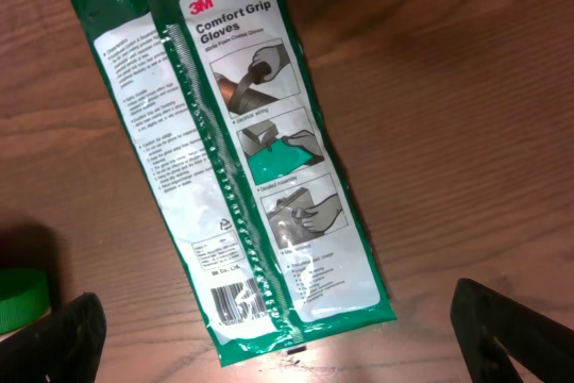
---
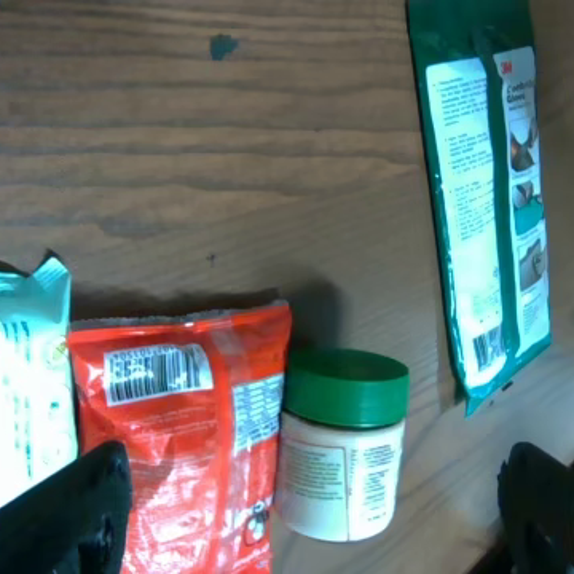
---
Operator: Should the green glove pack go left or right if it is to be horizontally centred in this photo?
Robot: left
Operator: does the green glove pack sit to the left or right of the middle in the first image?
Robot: left
